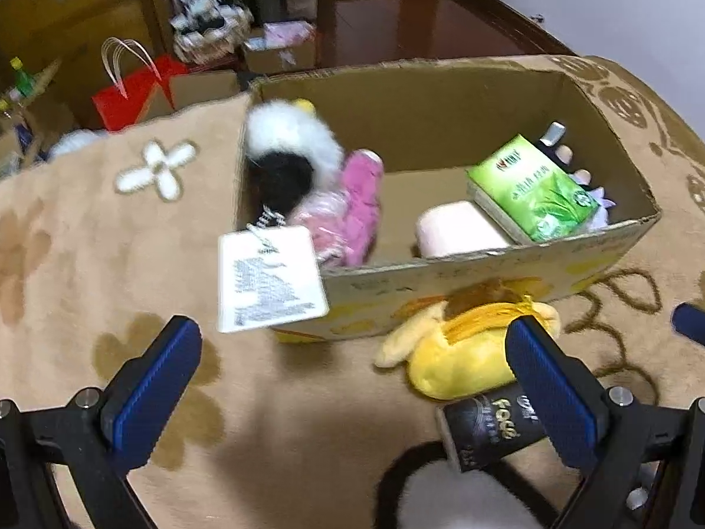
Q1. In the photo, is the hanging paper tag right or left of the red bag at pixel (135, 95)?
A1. right

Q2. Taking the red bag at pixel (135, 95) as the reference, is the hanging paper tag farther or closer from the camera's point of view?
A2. closer

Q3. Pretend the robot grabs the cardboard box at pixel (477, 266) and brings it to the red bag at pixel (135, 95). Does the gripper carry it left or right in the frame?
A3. left

